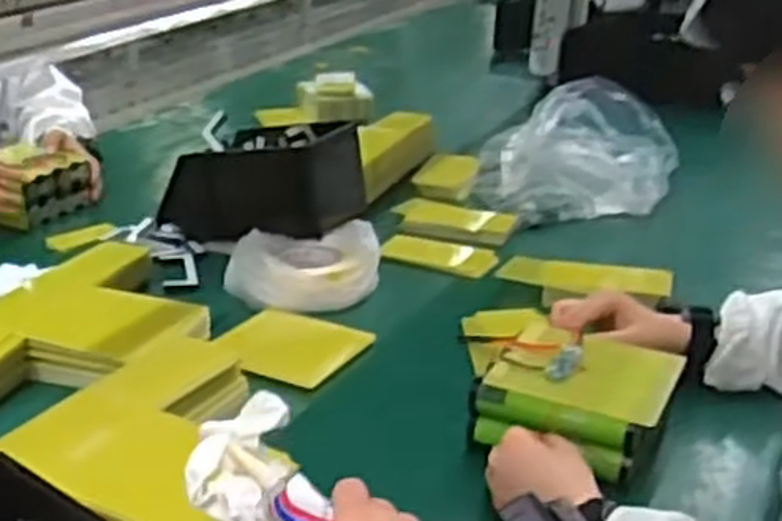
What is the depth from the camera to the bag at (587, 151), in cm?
149.2
